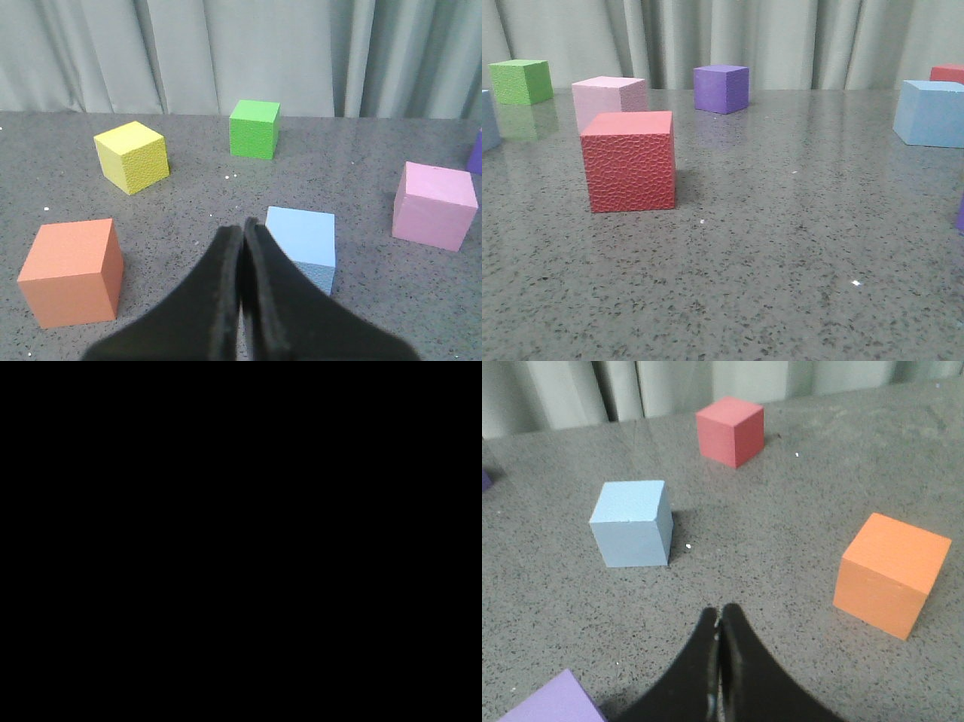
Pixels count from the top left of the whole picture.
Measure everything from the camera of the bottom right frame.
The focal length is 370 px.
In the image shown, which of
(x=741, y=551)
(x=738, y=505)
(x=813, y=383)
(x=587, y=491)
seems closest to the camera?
(x=741, y=551)

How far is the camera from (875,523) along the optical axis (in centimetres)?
29.2

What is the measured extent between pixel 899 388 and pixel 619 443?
44.3 cm

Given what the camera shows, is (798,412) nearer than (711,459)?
No

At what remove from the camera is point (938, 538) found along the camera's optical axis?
0.902ft

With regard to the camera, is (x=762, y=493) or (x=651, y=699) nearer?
(x=651, y=699)

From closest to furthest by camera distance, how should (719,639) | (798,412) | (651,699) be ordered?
(651,699)
(719,639)
(798,412)

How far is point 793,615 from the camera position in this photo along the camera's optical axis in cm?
30.9

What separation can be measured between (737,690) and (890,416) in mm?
549

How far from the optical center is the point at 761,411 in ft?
1.499

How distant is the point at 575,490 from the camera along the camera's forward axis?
461 mm

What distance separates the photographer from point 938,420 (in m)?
0.512

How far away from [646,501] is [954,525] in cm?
30.1

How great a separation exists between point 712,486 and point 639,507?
0.442ft

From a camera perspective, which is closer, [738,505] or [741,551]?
[741,551]

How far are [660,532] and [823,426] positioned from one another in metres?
0.312

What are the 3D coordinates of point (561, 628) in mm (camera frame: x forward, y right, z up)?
(317, -135, -81)

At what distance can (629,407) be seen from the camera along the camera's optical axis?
58.0cm

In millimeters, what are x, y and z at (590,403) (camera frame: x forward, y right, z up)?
(569, -199, 197)

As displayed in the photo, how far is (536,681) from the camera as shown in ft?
0.937

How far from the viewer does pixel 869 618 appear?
293 millimetres

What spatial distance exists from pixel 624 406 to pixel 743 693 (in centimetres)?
57.7

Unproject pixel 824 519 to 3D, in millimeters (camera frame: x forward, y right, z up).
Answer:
(389, 109, 14)
